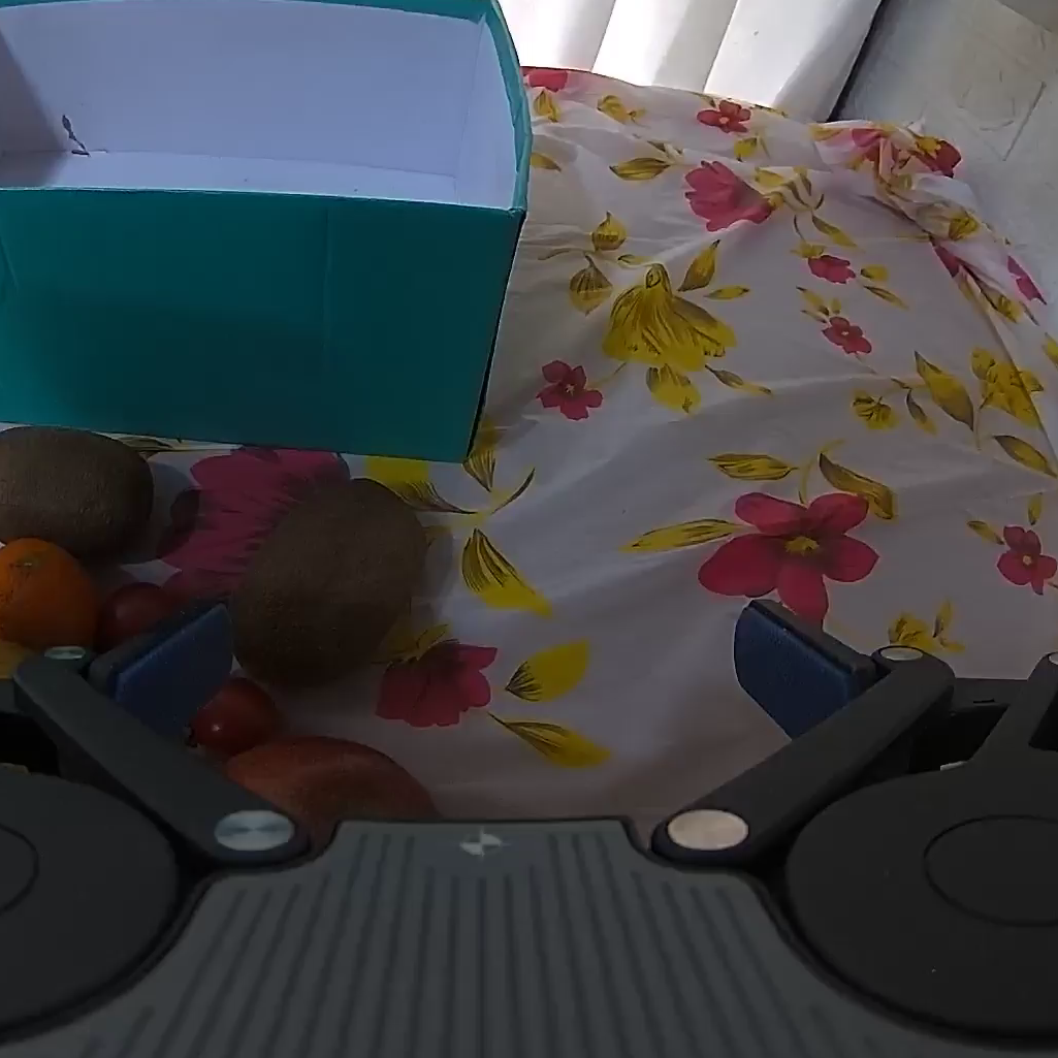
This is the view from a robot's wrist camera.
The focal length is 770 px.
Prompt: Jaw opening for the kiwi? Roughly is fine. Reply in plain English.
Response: The physical width of the kiwi comes out to 0.05 meters.

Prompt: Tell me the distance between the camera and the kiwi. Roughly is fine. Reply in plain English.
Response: The z-distance from the camera to the kiwi is 0.21 meters.

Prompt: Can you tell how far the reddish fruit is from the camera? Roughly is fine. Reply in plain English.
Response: From where the picture was taken, the reddish fruit is about 0.16 meters away.

